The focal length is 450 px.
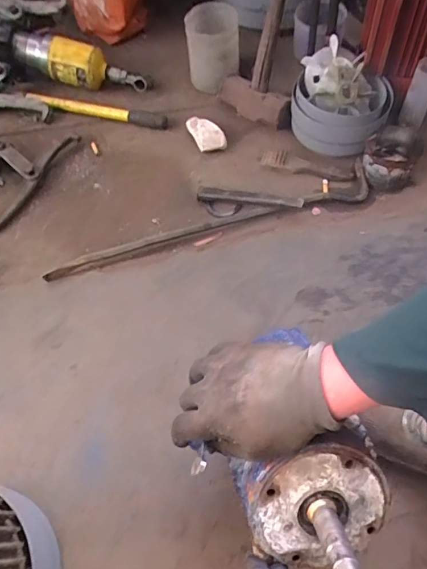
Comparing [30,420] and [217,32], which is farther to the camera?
[217,32]

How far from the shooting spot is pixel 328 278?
0.78 meters

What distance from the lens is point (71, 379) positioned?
72.1 cm

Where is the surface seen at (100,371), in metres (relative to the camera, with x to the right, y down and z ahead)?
(-0.182, 0.142, 0.724)

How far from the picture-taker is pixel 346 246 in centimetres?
80.4

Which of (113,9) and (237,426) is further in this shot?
(113,9)

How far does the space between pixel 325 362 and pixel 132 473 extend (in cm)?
40.2

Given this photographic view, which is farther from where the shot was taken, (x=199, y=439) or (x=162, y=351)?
(x=162, y=351)

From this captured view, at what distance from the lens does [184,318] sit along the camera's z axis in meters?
0.75

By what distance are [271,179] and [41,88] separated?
1.949 feet

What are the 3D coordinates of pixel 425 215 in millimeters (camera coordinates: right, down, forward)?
(404, -130, 841)

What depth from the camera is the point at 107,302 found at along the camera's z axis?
791 mm

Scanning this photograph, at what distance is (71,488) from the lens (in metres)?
0.64

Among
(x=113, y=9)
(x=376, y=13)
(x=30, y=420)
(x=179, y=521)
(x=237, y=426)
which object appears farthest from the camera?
(x=113, y=9)

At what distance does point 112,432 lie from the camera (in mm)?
669

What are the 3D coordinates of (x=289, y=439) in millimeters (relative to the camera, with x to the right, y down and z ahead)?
(66, 135, 375)

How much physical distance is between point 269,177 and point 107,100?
0.45 meters

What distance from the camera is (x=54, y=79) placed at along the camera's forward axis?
1058mm

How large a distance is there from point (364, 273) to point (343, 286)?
0.05 metres

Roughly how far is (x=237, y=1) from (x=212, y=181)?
0.47 meters

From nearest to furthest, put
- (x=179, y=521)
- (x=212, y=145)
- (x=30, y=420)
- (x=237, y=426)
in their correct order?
(x=237, y=426) → (x=179, y=521) → (x=30, y=420) → (x=212, y=145)

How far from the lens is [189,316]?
74.9 cm

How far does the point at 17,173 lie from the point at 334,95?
64.8 centimetres
